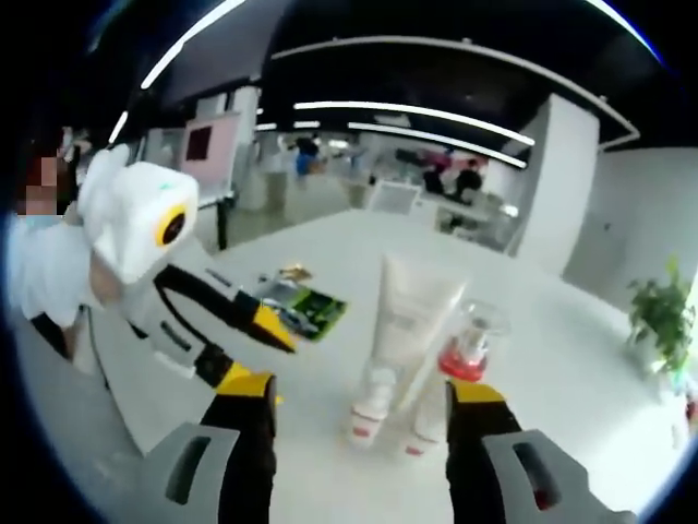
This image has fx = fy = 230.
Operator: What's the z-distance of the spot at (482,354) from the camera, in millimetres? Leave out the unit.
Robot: 144
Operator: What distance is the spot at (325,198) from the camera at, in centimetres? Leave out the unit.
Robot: 270.7
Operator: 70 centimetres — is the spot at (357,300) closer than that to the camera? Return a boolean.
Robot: true
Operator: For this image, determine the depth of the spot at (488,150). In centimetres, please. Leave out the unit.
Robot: 293.4
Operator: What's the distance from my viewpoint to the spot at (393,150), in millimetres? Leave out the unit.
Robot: 3437
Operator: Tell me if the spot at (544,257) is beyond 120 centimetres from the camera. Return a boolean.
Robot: true
